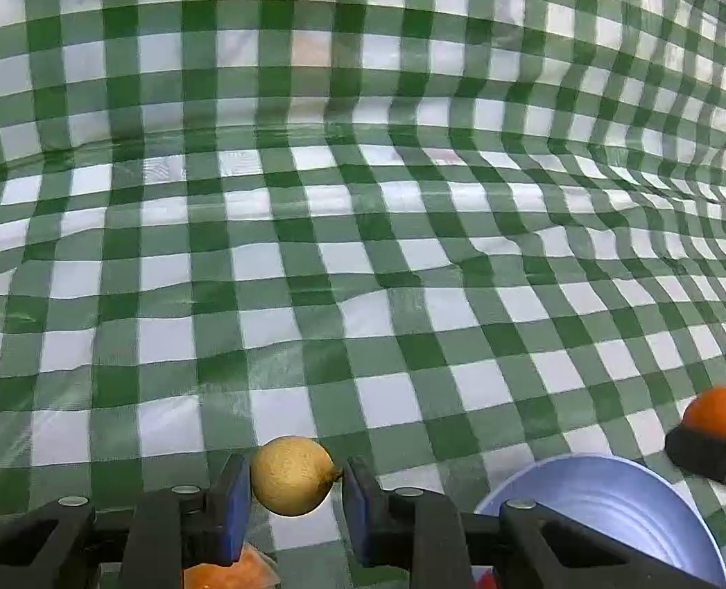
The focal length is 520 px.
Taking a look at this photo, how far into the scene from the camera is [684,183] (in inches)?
22.07

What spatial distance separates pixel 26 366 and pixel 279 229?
0.19 m

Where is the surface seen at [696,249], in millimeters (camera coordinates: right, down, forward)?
(363, -57, 472)

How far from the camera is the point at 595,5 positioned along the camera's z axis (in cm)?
41.8

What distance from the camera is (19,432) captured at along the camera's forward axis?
0.21 m

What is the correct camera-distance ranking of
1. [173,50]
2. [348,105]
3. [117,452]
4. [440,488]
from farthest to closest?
[348,105]
[173,50]
[440,488]
[117,452]

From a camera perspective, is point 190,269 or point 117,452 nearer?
point 117,452

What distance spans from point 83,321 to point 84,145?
0.18m

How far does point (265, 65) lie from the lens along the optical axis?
0.38 metres

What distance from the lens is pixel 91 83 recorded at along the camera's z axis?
0.34 meters

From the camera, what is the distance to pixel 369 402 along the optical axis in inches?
10.94

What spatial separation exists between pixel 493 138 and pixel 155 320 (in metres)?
0.36

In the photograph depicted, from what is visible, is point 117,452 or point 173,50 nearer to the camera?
point 117,452

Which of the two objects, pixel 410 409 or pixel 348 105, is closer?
pixel 410 409

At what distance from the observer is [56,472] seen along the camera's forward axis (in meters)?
0.21

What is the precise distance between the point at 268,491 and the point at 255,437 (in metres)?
0.13

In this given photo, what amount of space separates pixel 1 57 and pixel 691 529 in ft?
1.85

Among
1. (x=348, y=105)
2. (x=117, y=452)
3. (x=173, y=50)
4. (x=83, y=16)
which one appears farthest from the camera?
(x=348, y=105)

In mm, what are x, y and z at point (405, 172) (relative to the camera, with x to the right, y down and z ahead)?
(37, -102, 420)

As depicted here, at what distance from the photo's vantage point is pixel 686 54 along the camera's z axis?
1.542 ft

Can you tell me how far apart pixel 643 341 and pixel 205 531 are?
0.36 meters

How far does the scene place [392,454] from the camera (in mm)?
262

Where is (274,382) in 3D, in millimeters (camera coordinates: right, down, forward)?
(-47, 47, 274)
